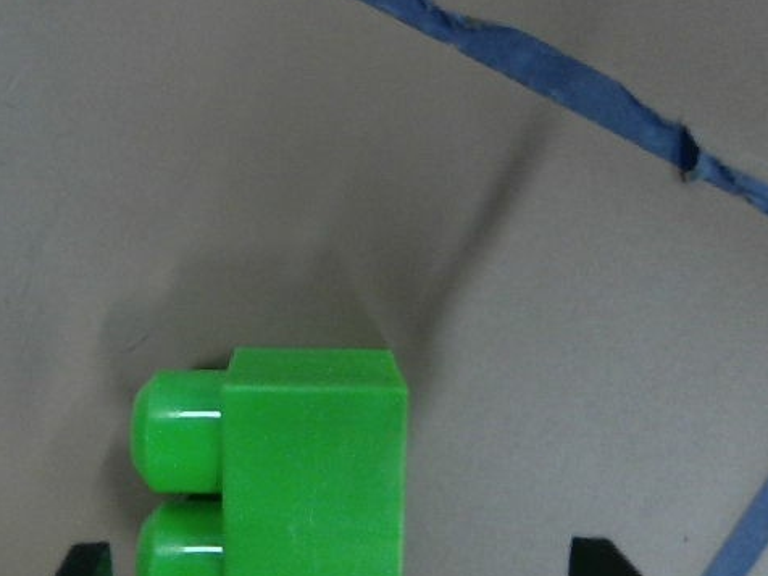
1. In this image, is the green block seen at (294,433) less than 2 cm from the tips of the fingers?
no
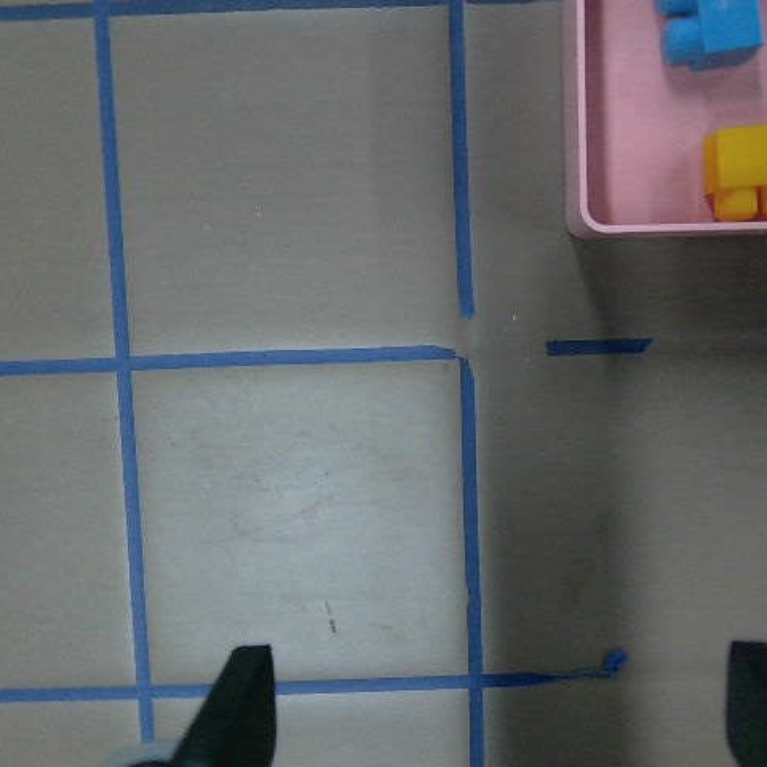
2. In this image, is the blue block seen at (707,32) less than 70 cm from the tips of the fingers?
yes
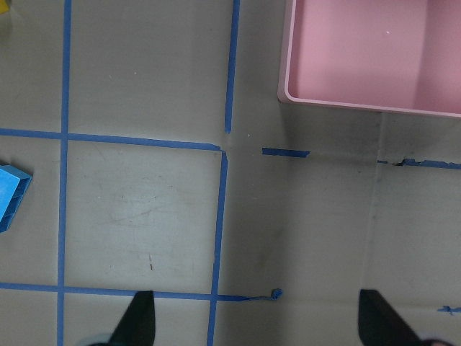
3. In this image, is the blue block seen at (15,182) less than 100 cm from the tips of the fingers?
yes
